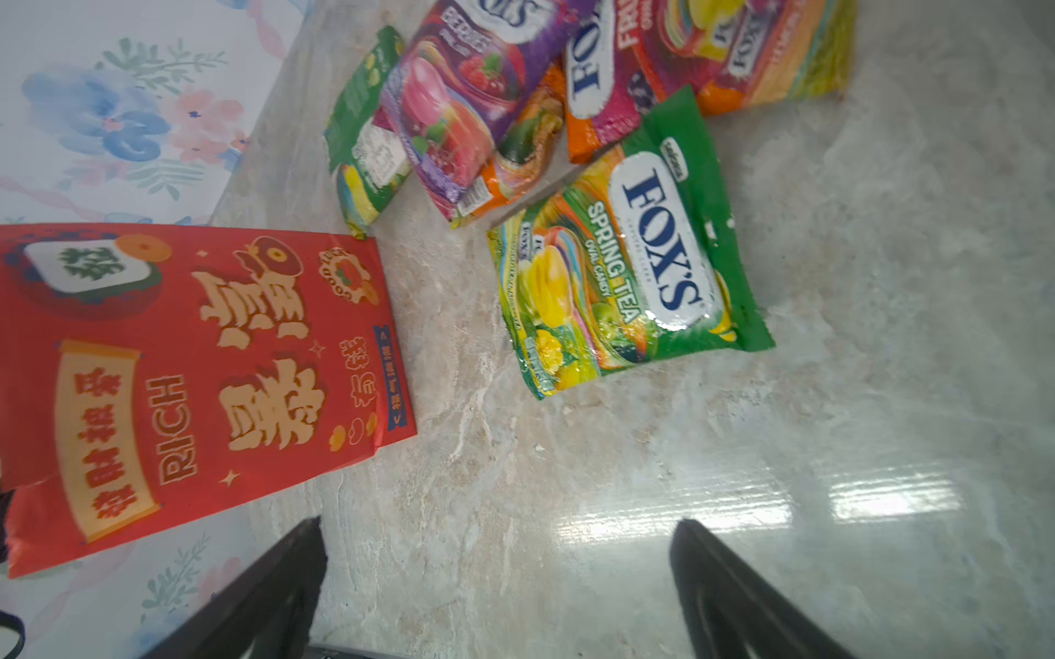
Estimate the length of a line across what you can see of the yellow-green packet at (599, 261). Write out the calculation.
True size ≈ 15.8 cm
Endpoints: (500, 293), (733, 220)
Size in pixels = √((733 − 500)² + (293 − 220)²) = 244 px
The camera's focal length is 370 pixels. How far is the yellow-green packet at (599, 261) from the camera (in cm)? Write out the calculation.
Depth = focal length × true size ÷ size in pixels = 370 × 15.8 ÷ 244 = 24.0 cm
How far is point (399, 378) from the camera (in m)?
0.383
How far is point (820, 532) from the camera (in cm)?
20.5
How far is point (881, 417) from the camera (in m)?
0.187
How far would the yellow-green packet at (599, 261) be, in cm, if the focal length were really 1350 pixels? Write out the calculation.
Depth = focal length × true size ÷ size in pixels = 1350 × 15.8 ÷ 244 = 87.4 cm
